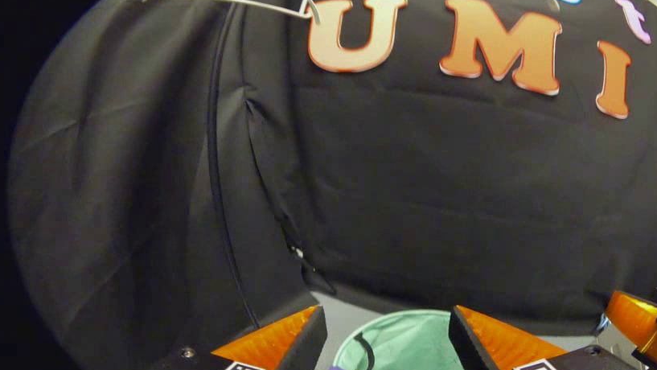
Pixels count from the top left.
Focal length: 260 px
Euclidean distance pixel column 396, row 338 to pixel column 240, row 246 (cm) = 55.9
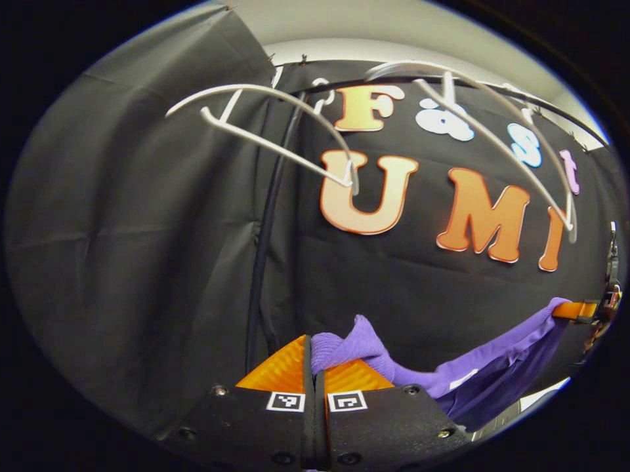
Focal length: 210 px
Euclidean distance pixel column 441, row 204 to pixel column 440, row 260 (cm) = 20.4
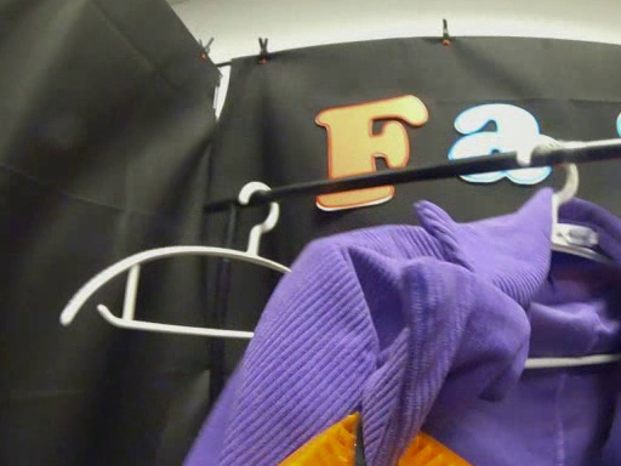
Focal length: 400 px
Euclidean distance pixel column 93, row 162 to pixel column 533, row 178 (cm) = 82.4
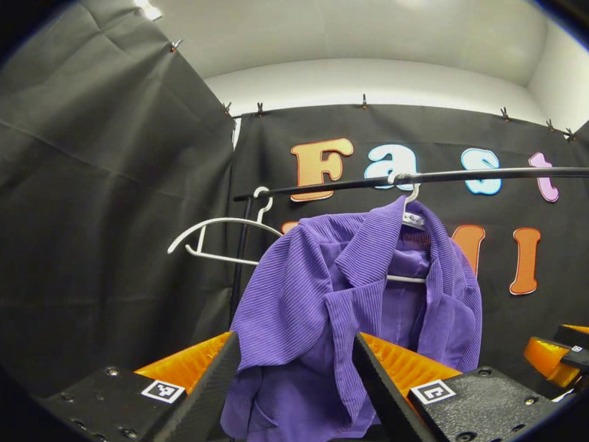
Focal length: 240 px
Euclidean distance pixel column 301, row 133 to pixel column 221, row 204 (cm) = 50.1
